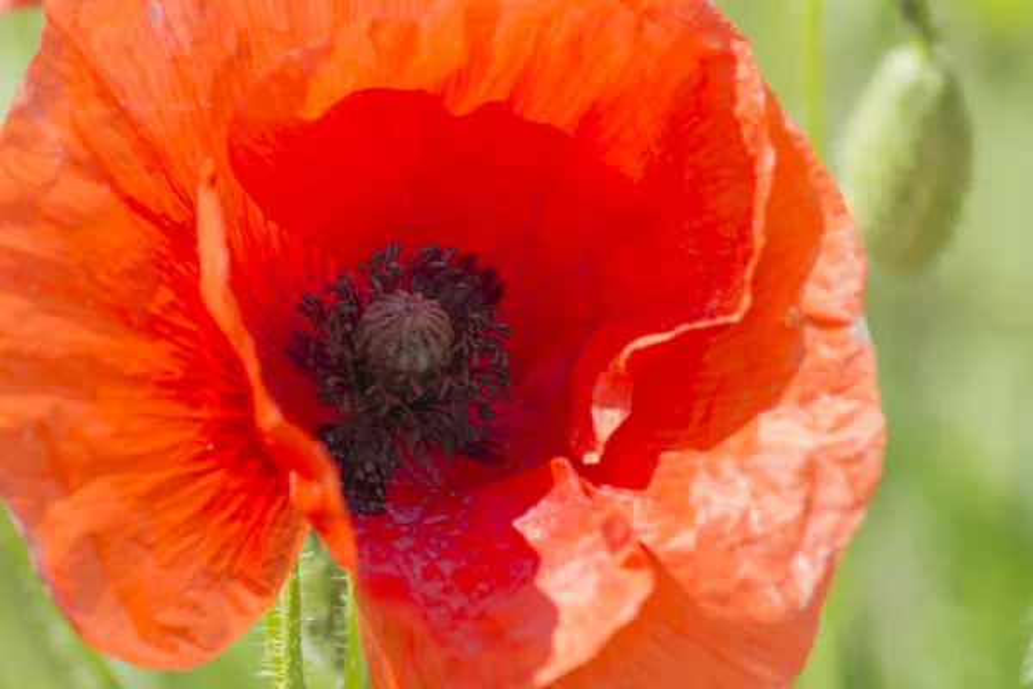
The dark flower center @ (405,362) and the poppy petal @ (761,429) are 28 millimeters apart.
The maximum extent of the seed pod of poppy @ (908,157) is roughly 20 millimeters.
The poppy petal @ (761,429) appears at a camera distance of 179 millimeters.
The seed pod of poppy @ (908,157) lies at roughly 236 millimeters from the camera.
